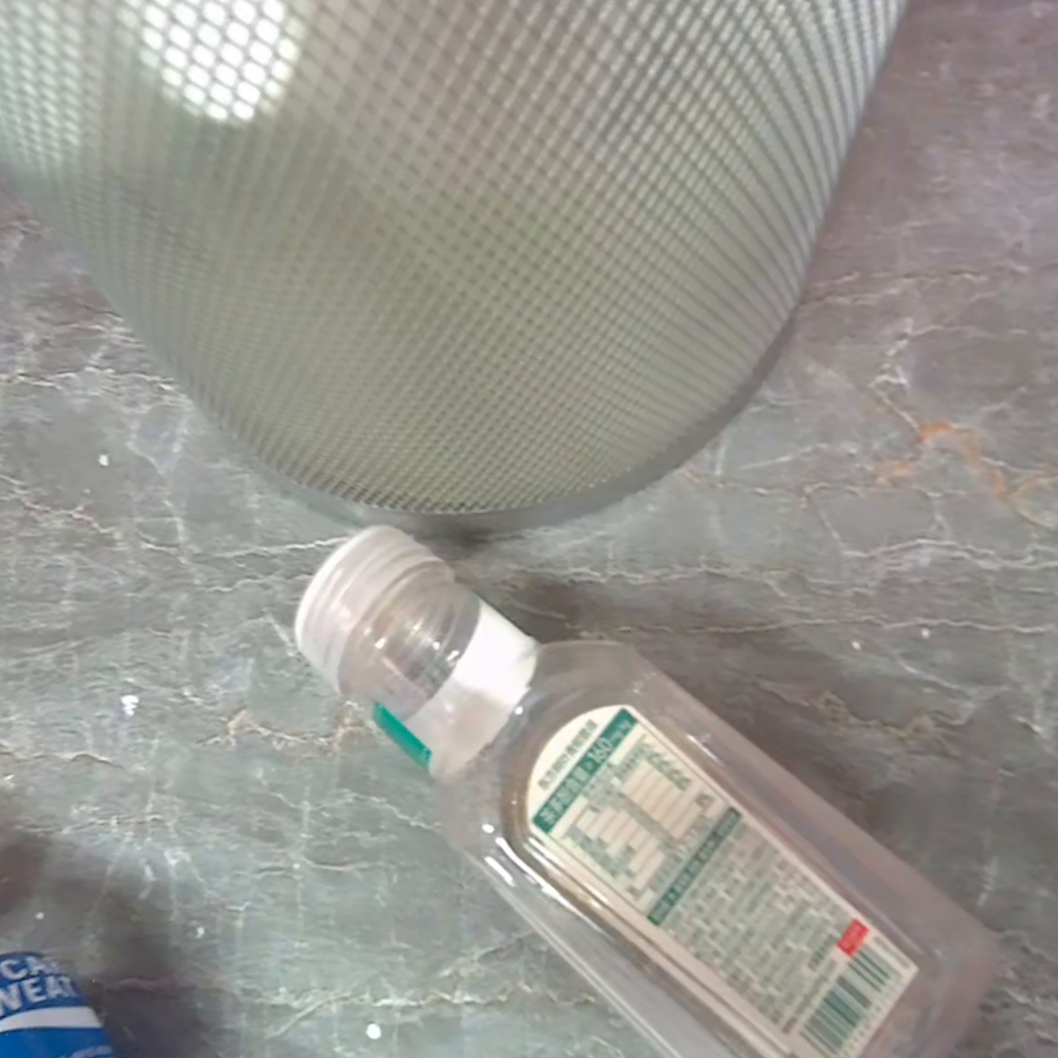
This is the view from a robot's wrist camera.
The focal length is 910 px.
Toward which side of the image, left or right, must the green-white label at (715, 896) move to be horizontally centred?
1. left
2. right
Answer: 1. left
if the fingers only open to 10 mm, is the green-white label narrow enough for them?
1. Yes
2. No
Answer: 2. No
